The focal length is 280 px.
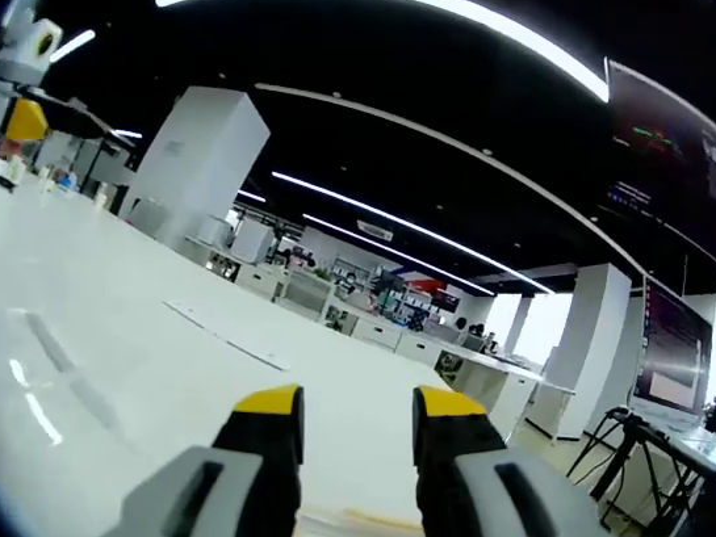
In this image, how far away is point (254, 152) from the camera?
3528 mm

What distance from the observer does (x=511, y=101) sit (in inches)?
68.03

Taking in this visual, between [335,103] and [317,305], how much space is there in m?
2.025

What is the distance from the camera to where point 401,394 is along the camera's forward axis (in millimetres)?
570

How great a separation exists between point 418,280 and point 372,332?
8.162 ft

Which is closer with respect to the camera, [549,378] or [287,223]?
[549,378]

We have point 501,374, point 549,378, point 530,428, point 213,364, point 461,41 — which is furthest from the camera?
point 549,378

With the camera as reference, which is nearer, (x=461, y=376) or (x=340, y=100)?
(x=340, y=100)

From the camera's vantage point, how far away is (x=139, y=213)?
1.521m

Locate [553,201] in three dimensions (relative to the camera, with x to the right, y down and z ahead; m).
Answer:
(2.104, -0.722, 2.370)

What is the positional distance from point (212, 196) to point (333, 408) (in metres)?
3.344

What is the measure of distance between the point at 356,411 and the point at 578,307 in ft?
14.422

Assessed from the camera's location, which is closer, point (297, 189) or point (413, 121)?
point (413, 121)

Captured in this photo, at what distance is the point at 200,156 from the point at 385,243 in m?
3.216

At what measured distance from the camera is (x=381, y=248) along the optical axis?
4.721 meters

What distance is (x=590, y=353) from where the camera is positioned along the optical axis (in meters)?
2.623

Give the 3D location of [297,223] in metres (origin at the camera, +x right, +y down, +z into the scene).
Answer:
(-1.065, -0.788, 4.764)

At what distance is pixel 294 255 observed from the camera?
4748 mm

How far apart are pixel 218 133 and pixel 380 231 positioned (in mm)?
2955

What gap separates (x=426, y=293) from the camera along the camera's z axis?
177.87 inches

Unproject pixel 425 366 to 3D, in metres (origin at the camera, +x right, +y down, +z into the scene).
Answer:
(0.265, 0.390, 1.025)

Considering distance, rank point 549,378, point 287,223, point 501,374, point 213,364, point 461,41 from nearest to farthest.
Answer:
point 213,364, point 461,41, point 501,374, point 549,378, point 287,223

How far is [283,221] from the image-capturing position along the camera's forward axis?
4670 mm
